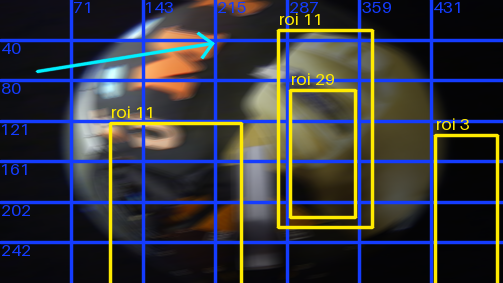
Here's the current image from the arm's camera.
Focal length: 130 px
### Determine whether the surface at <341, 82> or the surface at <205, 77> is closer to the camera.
I'd say the surface at <341, 82>.

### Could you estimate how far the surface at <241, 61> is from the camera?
41.6cm.

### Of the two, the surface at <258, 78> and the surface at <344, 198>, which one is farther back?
Looks like the surface at <258, 78>.

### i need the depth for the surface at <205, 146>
77.6cm, roughly.

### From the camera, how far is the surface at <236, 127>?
About 72.6cm.

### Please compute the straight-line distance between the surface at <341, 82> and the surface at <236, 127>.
59.4cm or so.

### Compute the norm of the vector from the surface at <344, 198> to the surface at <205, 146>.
It comes to 77.7cm.

